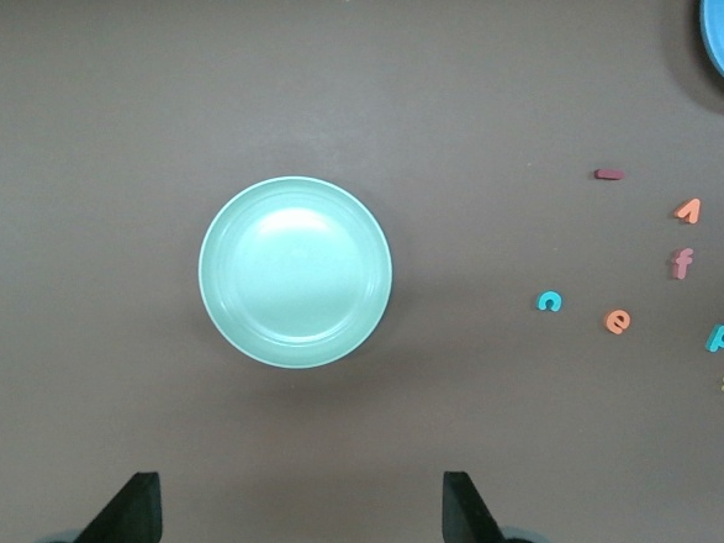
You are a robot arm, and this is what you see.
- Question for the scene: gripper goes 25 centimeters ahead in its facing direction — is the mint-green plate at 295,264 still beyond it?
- Yes
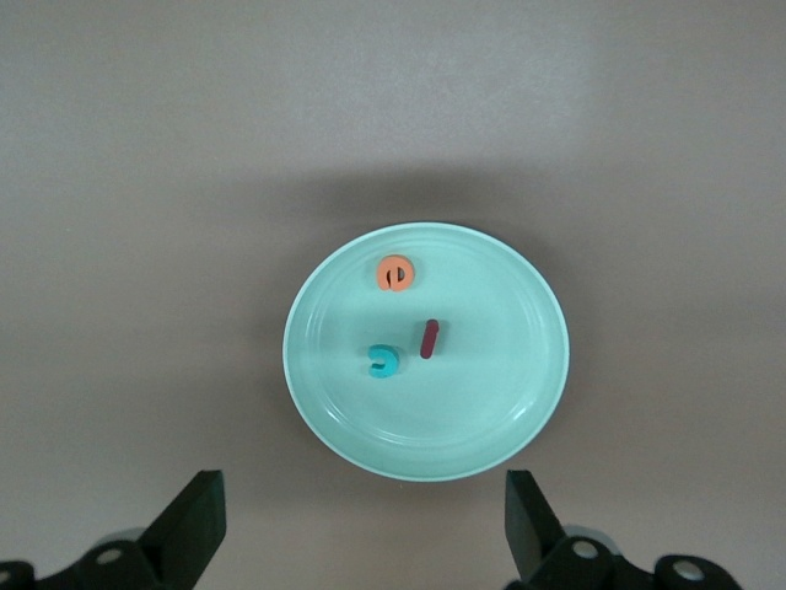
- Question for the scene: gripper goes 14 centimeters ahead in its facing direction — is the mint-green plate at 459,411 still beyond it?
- Yes
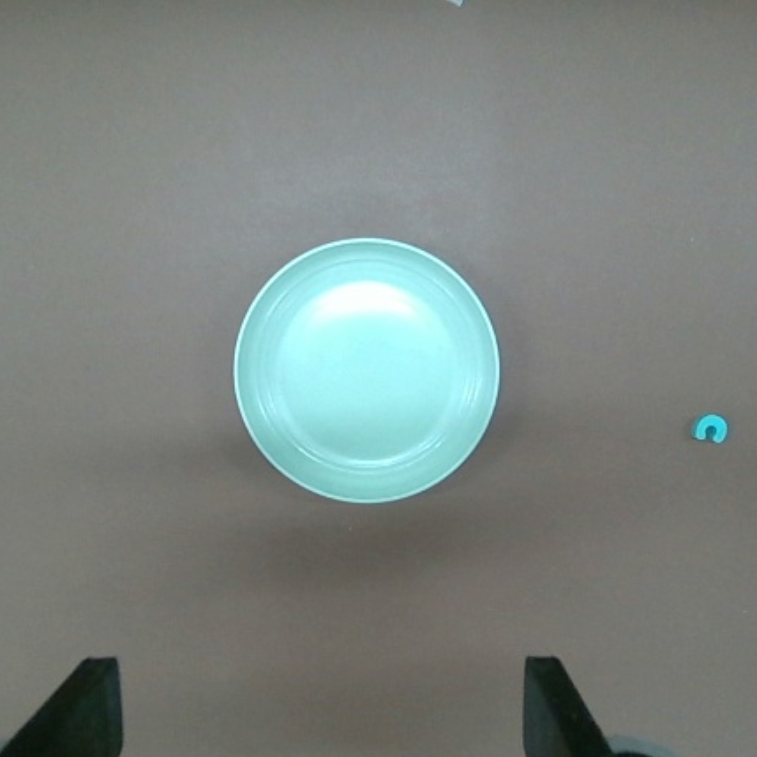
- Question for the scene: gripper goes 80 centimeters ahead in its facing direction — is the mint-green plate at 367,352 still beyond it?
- No
